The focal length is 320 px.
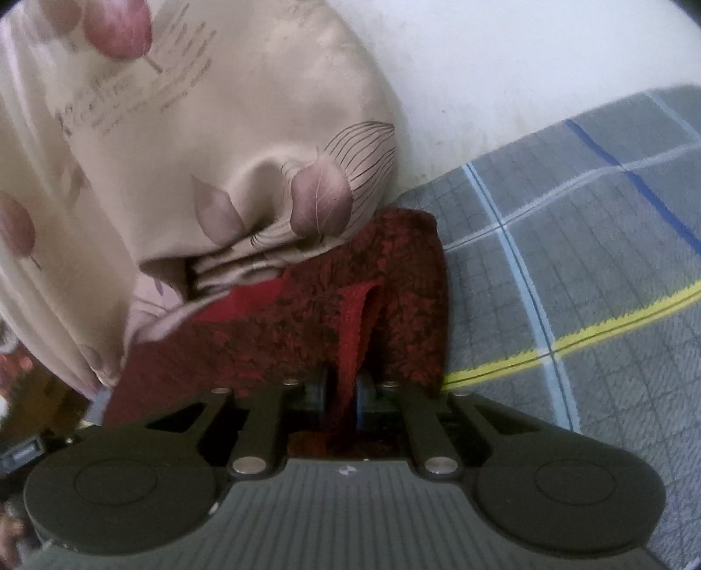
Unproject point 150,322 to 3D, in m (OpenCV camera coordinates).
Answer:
(-0.318, 0.049, 0.464)

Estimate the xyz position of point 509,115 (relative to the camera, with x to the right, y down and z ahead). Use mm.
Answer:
(147, -158, 233)

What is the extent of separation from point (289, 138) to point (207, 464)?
0.931 ft

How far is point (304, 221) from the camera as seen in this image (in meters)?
0.270

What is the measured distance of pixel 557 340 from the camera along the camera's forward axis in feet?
0.389

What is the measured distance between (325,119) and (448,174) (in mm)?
117

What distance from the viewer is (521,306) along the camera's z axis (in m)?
0.143

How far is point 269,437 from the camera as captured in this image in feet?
0.214

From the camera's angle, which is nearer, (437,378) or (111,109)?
(437,378)

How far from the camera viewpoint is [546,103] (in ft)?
0.698

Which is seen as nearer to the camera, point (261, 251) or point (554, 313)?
point (554, 313)

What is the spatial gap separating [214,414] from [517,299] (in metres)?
0.144

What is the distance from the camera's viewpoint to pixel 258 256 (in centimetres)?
33.1

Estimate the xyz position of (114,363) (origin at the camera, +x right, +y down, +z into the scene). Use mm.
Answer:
(-444, 137, 505)

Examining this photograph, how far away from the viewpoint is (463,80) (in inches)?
8.83

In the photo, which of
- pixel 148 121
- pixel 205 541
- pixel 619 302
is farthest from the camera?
pixel 148 121

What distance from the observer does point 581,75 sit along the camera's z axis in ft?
0.597

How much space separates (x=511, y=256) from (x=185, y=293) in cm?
39.4

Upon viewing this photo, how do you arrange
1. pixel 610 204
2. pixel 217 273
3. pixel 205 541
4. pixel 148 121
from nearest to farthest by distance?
pixel 205 541 < pixel 610 204 < pixel 148 121 < pixel 217 273

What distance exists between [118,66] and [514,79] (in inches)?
15.39

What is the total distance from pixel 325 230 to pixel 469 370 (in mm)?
179

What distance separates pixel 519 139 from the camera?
0.764 ft

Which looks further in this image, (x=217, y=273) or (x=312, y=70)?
(x=217, y=273)
